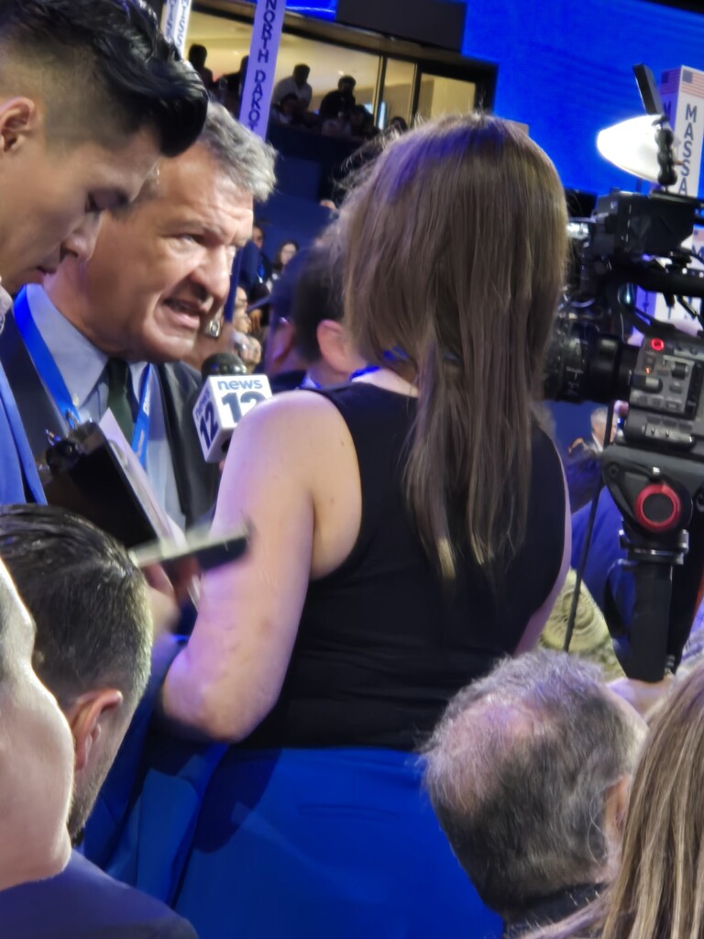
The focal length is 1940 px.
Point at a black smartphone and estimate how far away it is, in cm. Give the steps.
Pixel: (194, 548)
Endpoints: (129, 556), (247, 542)
Size in pixels = √((247 - 129)² + (556 - 542)²) = 119 px
Physical size ≈ 12.2 cm
Depth = focal length · physical size / size in pixels = 1940 · 12.2 / 119 = 198.9 cm
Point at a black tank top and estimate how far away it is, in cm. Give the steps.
Pixel: (402, 602)
Endpoints: (335, 745), (535, 430)
Size in pixels = √((535 - 335)² + (745 - 430)²) = 373 px
Physical size ≈ 43.9 cm
Depth = focal length · physical size / size in pixels = 1940 · 43.9 / 373 = 228.3 cm
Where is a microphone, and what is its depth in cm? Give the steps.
Pixel: (225, 401)
Endpoints: (205, 460), (238, 356)
Size in pixels = √((238 - 205)² + (460 - 356)²) = 109 px
Physical size ≈ 15.6 cm
Depth = focal length · physical size / size in pixels = 1940 · 15.6 / 109 = 277.7 cm
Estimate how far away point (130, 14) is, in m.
2.128
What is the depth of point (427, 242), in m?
2.327
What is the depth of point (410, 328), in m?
2.344
